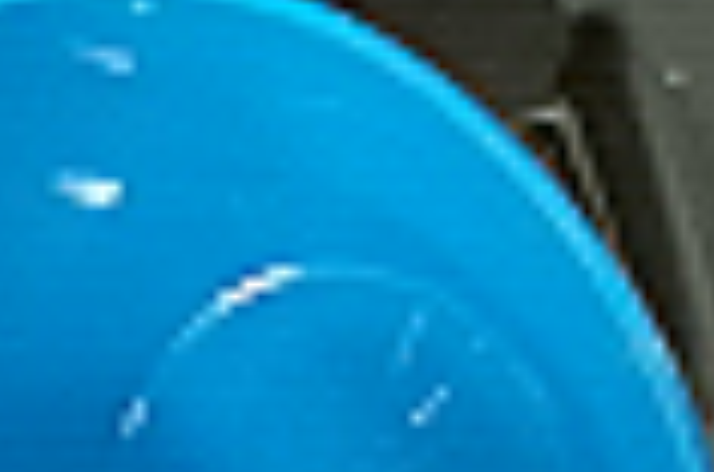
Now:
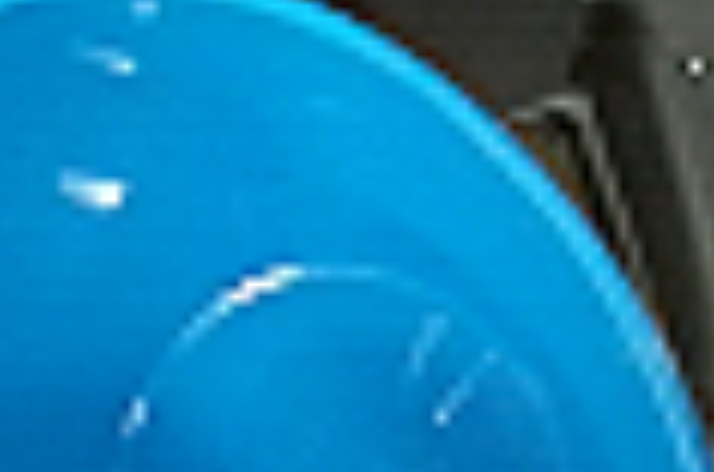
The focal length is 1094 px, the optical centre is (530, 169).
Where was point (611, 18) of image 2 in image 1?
[594, 32]
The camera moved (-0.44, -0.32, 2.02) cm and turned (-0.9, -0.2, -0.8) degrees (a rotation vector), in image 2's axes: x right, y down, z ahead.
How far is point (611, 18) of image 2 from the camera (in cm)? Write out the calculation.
Same point in image 1: (594, 32)
Lens distortion: small
Corrected for the turn = (594, 32) rotated by (0.9, 0.2, 0.8) degrees = (600, 15)
Shift in x = 600 − 611 = -11 px
Pixels from centre = 600 − 530 = 70 px
Depth = (focal length × move right − pixels from centre × move ahead) / shift = (1094 × (-0.44) − 70 × 2.02) / (-11) = (-481.36 − 141.4) / (-11) = -622.76 / (-11) = 56.6 cm
